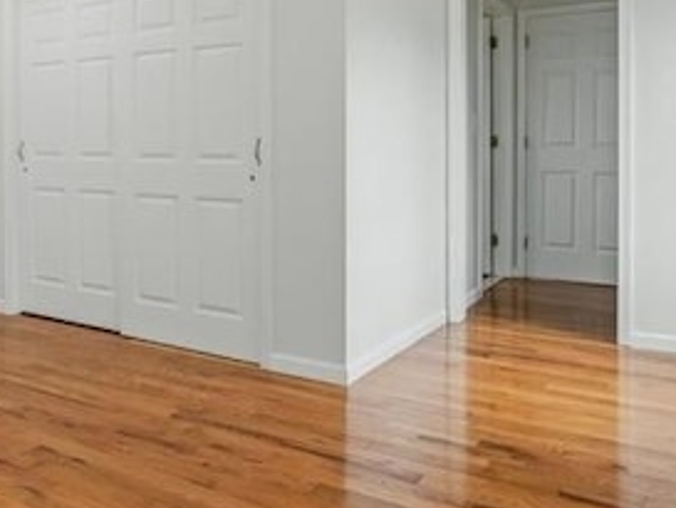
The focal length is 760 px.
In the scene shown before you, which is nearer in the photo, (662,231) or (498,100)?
(662,231)

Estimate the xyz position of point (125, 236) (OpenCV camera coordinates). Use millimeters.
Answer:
(-1256, -95, 4347)

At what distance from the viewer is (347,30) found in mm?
3608

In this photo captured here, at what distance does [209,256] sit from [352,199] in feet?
2.87

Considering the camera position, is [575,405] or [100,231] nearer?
[575,405]

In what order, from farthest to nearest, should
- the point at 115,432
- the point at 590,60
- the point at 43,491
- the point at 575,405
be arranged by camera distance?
the point at 590,60 → the point at 575,405 → the point at 115,432 → the point at 43,491

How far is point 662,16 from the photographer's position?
4.45 m

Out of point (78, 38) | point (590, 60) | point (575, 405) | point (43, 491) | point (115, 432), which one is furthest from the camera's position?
point (590, 60)

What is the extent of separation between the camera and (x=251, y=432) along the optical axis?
308 cm

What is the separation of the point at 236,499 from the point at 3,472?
0.82m

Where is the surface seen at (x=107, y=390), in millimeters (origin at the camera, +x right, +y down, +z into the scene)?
(-1070, 630, 3470)

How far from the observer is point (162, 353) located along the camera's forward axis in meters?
4.14

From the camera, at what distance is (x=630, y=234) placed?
466 cm

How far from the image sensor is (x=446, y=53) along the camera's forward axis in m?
4.89

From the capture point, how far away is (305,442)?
9.92 feet

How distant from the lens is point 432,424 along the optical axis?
3315 mm

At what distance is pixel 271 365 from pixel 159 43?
72.5 inches

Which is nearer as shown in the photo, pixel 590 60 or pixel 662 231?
pixel 662 231

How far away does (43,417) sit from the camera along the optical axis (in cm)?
308

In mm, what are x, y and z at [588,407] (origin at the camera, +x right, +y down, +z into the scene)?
(1000, 622, 3662)

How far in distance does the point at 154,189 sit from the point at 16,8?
65.4 inches

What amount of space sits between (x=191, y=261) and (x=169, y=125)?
766 mm

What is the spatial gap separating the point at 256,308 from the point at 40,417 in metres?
1.27
